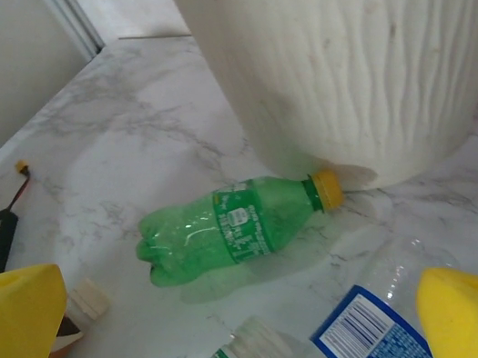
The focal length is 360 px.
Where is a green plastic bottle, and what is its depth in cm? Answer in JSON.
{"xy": [245, 221], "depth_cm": 25.3}
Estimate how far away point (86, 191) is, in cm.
42.2
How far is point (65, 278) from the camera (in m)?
0.342
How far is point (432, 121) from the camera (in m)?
0.249
